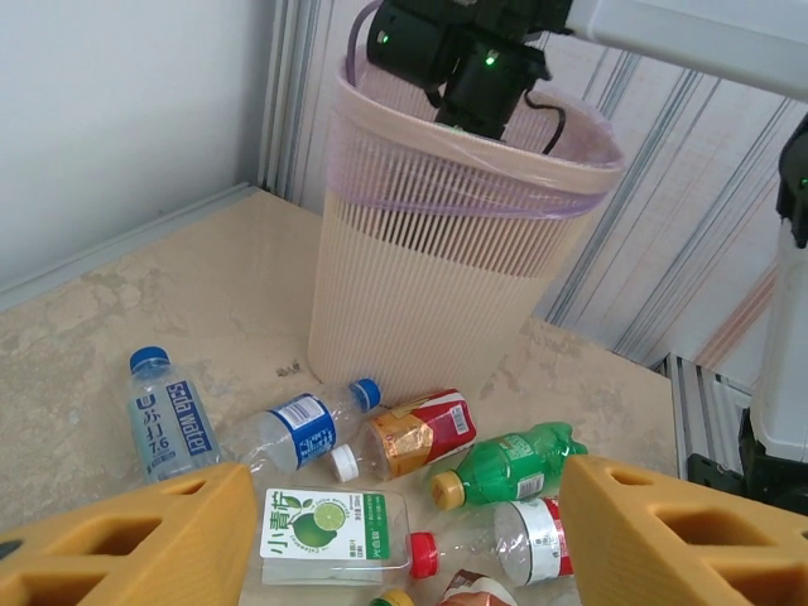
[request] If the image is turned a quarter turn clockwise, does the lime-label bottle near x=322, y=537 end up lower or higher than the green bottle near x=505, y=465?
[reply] Higher
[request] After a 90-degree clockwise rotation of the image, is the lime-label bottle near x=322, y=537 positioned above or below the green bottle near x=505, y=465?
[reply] Above
